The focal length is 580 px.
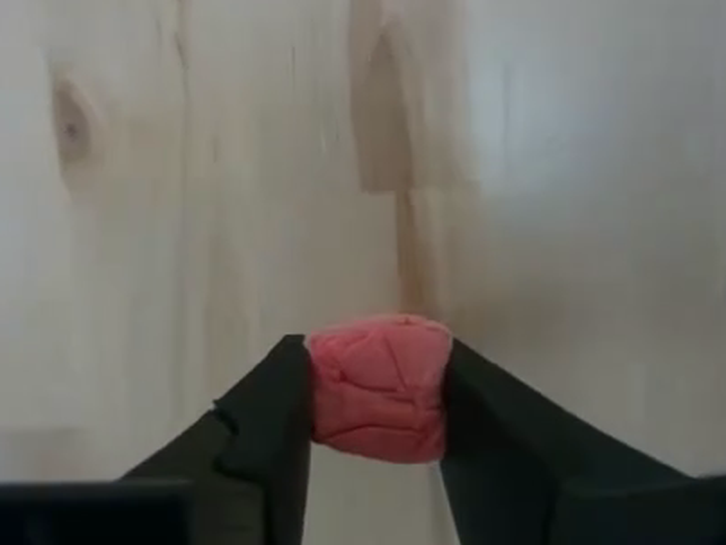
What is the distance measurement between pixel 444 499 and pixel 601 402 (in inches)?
1.74

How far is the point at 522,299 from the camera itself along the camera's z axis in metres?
0.14

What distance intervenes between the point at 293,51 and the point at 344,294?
0.06 meters

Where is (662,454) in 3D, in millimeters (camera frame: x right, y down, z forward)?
(69, 42, 141)

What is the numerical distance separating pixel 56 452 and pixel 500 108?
0.482 feet

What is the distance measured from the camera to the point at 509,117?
0.13 metres

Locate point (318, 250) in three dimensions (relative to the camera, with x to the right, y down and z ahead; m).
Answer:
(-0.011, -0.005, 0.142)

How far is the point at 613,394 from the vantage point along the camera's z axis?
0.14 m

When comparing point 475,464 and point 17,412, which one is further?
point 17,412

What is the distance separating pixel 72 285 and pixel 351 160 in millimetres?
81

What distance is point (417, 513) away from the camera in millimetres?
148

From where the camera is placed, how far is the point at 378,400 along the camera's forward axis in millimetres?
94

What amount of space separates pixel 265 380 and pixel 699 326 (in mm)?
104

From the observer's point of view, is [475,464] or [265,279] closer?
[475,464]

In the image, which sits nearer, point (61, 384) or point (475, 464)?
point (475, 464)

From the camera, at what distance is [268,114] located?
0.14 metres

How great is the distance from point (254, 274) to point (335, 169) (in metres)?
0.03

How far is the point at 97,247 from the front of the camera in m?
0.15

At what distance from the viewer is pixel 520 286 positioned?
0.455 feet

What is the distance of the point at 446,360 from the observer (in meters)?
0.10

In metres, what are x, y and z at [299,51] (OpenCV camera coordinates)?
(-0.015, -0.052, 0.136)
